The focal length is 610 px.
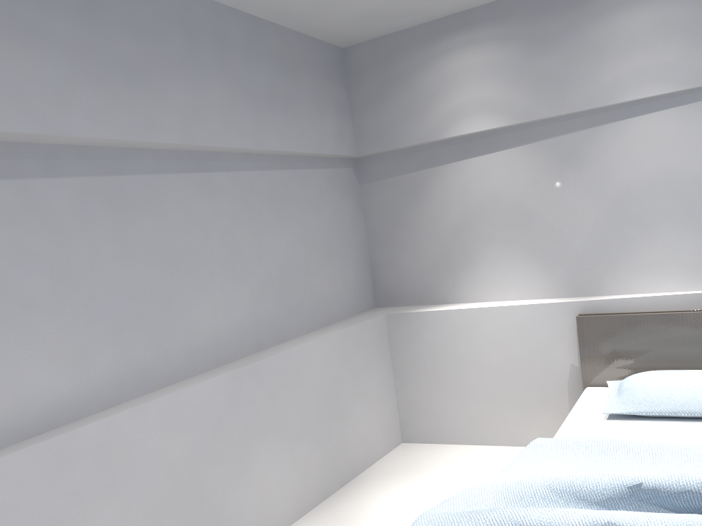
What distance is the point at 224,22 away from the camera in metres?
3.16

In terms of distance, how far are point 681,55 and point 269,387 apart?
280 centimetres

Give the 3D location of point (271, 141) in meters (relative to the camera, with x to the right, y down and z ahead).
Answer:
(-0.45, -0.68, 3.41)

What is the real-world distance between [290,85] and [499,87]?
1.28 meters

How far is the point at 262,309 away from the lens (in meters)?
3.40

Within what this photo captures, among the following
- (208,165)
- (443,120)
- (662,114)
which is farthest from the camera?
(443,120)

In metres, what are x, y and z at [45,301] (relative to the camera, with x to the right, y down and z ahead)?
(-1.17, 0.15, 2.34)

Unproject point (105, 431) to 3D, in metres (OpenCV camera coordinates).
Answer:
(-0.96, 0.66, 2.38)

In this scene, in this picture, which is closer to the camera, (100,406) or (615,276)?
(100,406)

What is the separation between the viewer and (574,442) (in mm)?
2515

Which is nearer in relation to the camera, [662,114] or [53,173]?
[53,173]

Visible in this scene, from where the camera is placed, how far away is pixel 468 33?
378 cm

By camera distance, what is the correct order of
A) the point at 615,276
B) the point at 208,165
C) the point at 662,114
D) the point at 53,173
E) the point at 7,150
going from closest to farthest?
the point at 7,150 < the point at 53,173 < the point at 208,165 < the point at 662,114 < the point at 615,276

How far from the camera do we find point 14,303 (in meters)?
2.23

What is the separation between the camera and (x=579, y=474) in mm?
2103

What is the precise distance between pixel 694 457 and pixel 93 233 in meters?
2.54

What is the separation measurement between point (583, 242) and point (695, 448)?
156 cm

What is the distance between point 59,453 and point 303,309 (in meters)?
1.74

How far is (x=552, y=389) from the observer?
370 centimetres

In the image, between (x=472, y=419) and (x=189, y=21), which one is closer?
(x=189, y=21)

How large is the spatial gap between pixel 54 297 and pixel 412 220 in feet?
8.14

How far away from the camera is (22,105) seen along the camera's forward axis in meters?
2.16

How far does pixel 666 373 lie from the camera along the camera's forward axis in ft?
9.82
